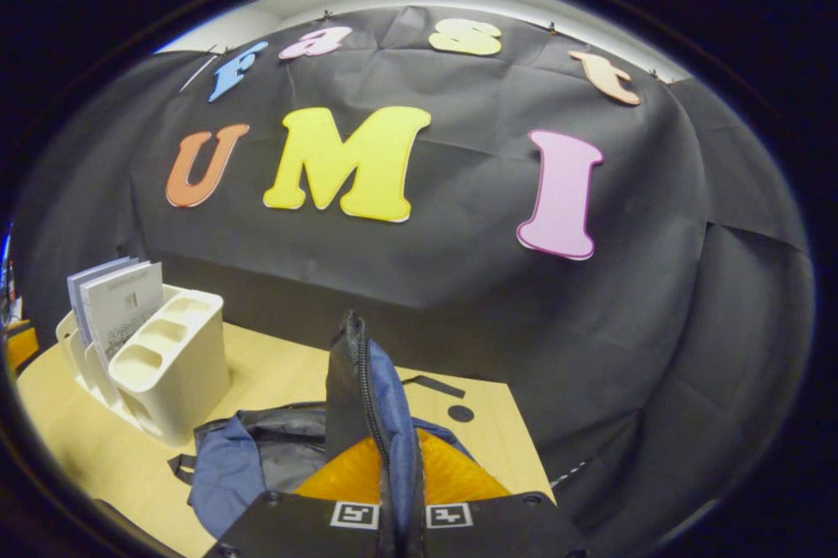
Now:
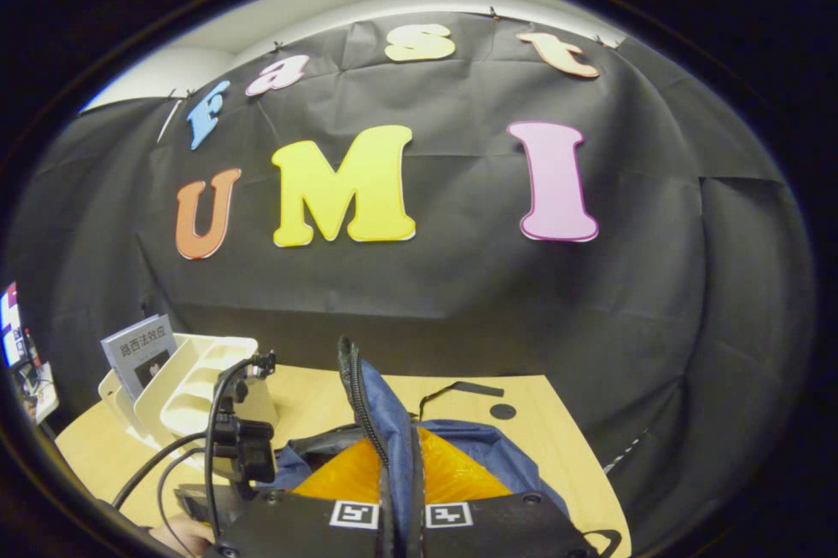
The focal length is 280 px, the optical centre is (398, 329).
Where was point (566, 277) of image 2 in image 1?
[550, 290]
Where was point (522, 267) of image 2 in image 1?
[509, 273]
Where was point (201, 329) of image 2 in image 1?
[168, 279]
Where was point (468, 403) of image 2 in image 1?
[427, 399]
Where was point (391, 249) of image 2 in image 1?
[380, 229]
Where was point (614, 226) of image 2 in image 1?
[610, 251]
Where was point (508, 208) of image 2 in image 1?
[508, 212]
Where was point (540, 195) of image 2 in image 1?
[544, 206]
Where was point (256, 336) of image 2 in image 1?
[223, 294]
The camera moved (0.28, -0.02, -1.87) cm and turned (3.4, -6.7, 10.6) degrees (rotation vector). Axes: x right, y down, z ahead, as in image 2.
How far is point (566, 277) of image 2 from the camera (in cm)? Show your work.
Same point in image 1: (550, 290)
Lens distortion: too large to triangulate
Depth ≈ 49.0 cm
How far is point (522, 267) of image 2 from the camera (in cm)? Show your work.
Same point in image 1: (509, 273)
Lens distortion: too large to triangulate
Depth ≈ 50.6 cm
